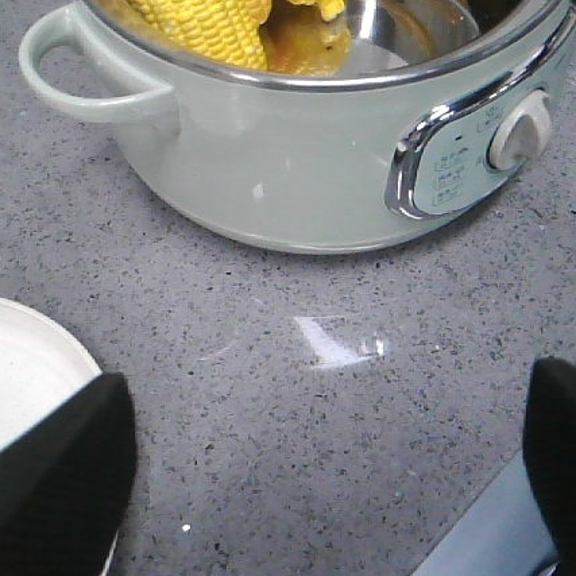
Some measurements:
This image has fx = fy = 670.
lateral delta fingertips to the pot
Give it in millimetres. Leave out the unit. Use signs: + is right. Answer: 17
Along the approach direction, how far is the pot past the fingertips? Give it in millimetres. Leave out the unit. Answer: 170
